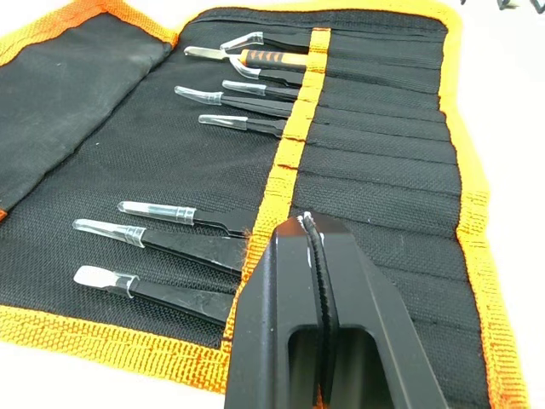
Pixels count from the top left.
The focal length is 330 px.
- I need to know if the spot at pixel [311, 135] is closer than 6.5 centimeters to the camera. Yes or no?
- No.
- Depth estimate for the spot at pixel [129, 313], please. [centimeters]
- 10.3 centimeters.
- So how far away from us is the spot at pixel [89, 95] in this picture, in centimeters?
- 17.3 centimeters.
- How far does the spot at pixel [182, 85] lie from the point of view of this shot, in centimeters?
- 18.8 centimeters.
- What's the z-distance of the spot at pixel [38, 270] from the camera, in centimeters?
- 11.3 centimeters.
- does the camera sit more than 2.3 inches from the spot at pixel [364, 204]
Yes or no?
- Yes.
